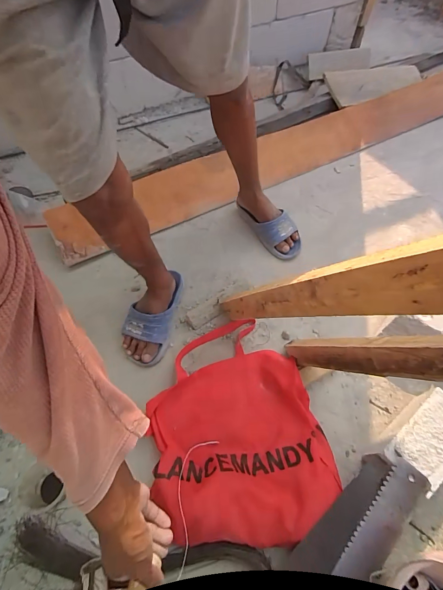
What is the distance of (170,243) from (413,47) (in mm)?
1865

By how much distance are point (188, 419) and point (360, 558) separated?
0.38 meters

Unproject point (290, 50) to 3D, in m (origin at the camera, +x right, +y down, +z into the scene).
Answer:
(0.290, -1.028, 1.335)

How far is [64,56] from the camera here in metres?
0.34

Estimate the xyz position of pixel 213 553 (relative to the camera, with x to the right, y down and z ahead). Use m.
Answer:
(-0.014, 0.479, 0.587)

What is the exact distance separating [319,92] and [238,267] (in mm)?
978

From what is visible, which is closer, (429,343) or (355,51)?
(429,343)

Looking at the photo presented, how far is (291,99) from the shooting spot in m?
1.34

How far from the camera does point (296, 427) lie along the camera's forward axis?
0.68 meters

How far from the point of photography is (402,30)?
175.7 cm

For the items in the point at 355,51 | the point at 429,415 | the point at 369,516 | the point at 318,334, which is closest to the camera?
the point at 369,516

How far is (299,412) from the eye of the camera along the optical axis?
697mm

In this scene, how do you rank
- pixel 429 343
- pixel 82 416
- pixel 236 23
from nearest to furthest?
pixel 82 416 → pixel 429 343 → pixel 236 23

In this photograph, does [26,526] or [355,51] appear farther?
[355,51]

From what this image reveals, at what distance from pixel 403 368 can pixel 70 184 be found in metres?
0.51

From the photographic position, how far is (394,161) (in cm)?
117.9

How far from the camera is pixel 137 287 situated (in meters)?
0.88

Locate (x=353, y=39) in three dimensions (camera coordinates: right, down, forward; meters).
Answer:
(0.612, -1.184, 1.470)

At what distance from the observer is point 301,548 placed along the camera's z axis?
55.7cm

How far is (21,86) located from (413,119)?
146.6 cm

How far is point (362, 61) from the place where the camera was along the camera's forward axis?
1.40 m

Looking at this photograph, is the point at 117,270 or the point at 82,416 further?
the point at 117,270

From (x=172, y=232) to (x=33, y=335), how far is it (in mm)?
776
